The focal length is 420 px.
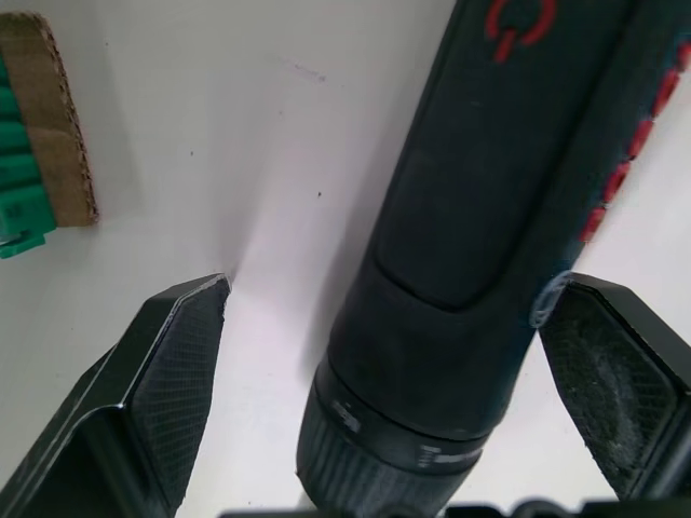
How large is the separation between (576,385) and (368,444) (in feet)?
0.142

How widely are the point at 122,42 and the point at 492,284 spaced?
0.302ft

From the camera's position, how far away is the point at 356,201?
101 millimetres

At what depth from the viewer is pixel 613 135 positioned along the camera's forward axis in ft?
0.217

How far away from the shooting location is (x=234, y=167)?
10.0cm

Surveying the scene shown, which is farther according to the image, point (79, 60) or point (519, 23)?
point (79, 60)

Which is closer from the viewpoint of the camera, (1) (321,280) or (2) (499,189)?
(2) (499,189)

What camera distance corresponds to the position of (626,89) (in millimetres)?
64

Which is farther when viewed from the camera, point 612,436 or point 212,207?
point 212,207

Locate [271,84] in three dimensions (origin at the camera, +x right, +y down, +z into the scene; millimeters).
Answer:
(-16, -37, 92)

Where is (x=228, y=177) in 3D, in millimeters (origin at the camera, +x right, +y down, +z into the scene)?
(-28, -18, 101)

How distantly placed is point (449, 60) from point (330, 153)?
34mm

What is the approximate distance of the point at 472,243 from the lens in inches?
2.94

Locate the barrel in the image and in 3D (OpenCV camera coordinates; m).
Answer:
[474, 193], at (0.022, -0.011, 0.073)

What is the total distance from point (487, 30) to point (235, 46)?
5.2 cm

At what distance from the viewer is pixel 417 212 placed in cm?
7.9

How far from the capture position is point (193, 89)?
9.4 centimetres

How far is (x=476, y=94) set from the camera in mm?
70
